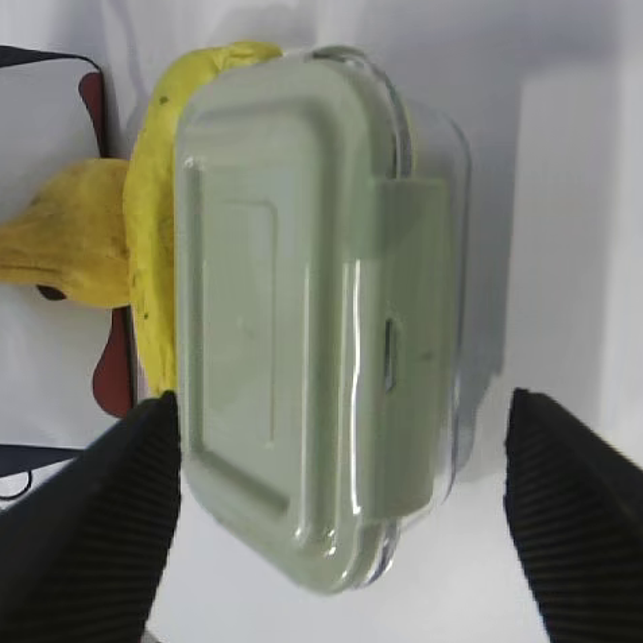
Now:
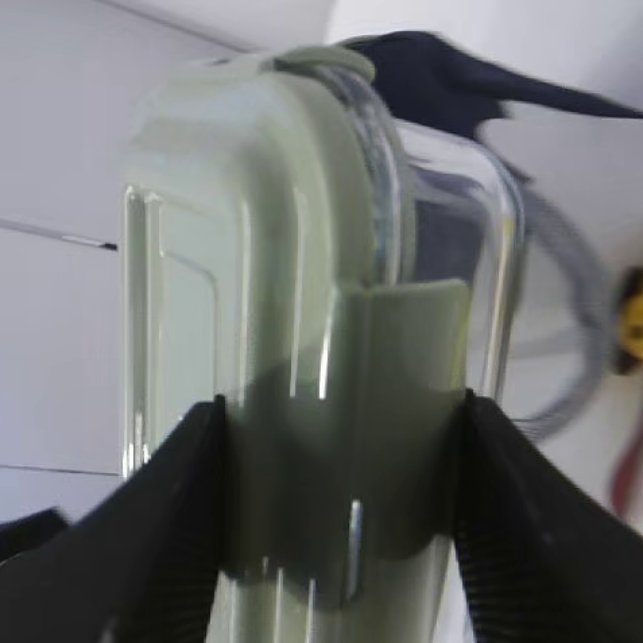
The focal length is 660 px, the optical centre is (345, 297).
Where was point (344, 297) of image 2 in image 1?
moved
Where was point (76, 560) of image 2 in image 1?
on the gripper
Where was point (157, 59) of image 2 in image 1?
out of view
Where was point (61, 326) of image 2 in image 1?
out of view
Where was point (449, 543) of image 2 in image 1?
on the gripper
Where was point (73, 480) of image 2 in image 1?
out of view
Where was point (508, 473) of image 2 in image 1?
on the gripper
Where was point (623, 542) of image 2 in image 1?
on the gripper
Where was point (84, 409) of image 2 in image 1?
out of view
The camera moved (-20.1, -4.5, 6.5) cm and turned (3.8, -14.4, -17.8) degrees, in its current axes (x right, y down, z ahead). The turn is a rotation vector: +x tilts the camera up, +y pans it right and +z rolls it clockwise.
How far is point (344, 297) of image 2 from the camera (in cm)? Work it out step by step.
Match in image 1: it moved, so can't triangulate
Estimated depth ≈ 9.1 cm
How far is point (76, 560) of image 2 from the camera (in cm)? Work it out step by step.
Match in image 1: it moves with the camera, so can't triangulate
Estimated depth ≈ 7.0 cm
